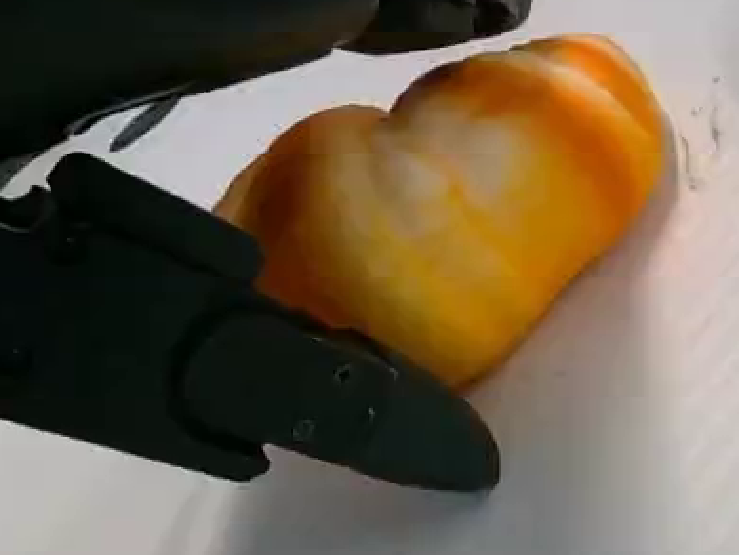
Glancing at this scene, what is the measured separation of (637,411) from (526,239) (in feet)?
0.12

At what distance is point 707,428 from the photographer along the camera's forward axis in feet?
0.38

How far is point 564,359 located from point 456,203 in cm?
3.8

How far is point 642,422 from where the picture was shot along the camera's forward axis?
12.5 cm

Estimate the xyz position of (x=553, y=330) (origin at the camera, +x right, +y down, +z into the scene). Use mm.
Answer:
(37, 11, 152)

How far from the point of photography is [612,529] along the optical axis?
0.377 ft

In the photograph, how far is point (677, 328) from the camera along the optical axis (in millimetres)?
134

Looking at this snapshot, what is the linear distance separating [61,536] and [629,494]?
15.4 centimetres

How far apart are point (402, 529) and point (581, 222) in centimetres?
6.6

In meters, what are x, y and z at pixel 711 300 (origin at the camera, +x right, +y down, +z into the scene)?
(0.061, 0.004, 0.134)

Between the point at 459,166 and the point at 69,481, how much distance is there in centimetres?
15.8

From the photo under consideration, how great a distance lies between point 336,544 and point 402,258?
0.06 m

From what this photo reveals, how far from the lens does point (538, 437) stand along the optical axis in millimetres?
136

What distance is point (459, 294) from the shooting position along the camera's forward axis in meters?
0.14

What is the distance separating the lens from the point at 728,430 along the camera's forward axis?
0.12 metres

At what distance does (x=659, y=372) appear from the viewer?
129 mm

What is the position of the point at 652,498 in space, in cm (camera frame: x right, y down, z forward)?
(4.3, 3.3, 11.4)

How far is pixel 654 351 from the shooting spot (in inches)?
5.26
